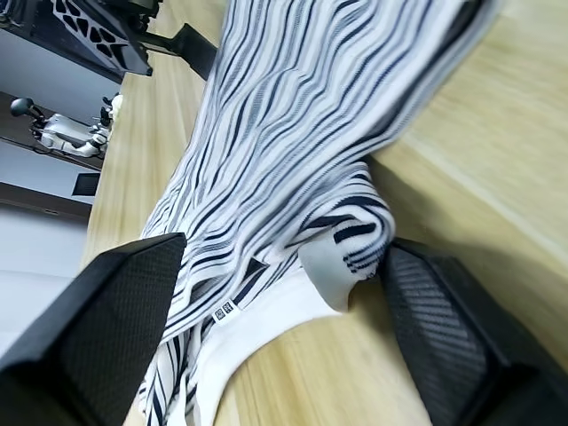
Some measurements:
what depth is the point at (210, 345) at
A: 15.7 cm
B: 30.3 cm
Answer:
A: 15.7 cm
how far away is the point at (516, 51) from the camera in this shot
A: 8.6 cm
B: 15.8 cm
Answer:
A: 8.6 cm
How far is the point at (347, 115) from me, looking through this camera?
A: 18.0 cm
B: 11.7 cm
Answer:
B: 11.7 cm
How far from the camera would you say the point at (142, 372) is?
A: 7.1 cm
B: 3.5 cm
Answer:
A: 7.1 cm
